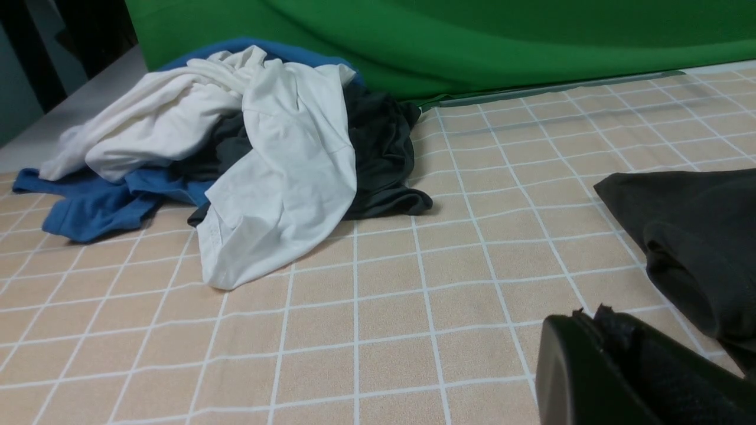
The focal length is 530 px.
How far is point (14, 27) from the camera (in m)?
1.405
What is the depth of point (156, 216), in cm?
50.3
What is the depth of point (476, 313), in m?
0.334
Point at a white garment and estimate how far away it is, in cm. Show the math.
Location: (282, 196)
Opposite edges: (239, 160), (350, 203)
Size in the image = √((350 - 239)² + (203 - 160)²) = 119 px
Actual size ≈ 10.4 cm
Depth = focal length × actual size / size in the image = 530 × 10.4 / 119 = 46.3 cm
